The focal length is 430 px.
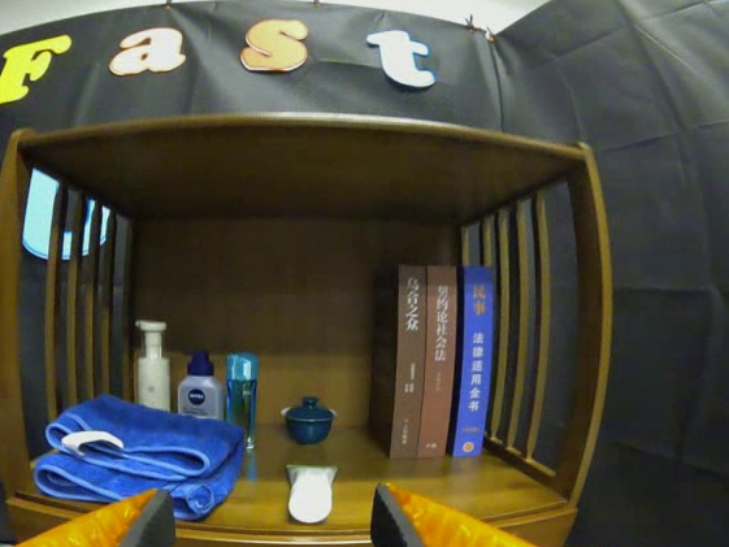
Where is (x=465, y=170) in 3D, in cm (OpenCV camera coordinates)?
(11.1, -12.5, 43.5)

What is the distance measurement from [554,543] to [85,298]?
2.063 ft

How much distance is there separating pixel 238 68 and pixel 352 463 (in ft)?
3.952

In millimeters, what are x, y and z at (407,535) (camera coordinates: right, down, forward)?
(16, 81, 96)

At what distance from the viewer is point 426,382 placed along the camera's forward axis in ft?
1.637

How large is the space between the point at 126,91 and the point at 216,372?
0.989 metres

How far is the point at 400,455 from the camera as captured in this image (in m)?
0.484

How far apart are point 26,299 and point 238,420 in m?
0.745

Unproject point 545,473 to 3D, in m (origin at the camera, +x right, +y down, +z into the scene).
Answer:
(0.209, 0.233, 0.383)

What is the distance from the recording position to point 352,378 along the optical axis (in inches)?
25.48

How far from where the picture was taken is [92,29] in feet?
3.321

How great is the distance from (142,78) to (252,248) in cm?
85.8

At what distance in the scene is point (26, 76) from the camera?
0.908m

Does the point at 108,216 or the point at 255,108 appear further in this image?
the point at 255,108

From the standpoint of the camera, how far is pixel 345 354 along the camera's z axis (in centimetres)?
65.0

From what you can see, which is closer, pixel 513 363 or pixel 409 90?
pixel 513 363

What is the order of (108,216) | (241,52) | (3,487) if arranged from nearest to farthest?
(3,487), (108,216), (241,52)

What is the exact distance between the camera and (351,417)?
640 mm

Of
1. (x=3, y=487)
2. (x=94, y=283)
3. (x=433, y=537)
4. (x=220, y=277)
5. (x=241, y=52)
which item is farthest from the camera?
(x=241, y=52)

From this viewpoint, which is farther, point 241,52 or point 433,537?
point 241,52

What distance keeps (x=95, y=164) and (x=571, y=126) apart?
3.798ft

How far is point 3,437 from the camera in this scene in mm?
238

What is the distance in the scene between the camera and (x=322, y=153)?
39.3 cm
